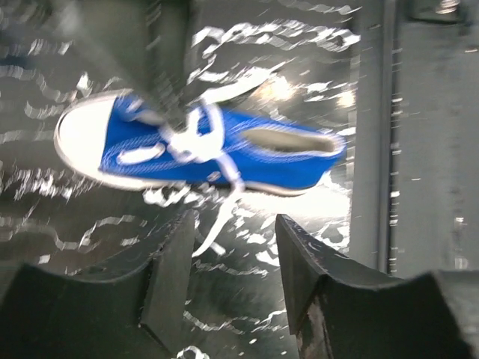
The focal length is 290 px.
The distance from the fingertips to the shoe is 9.4 cm.
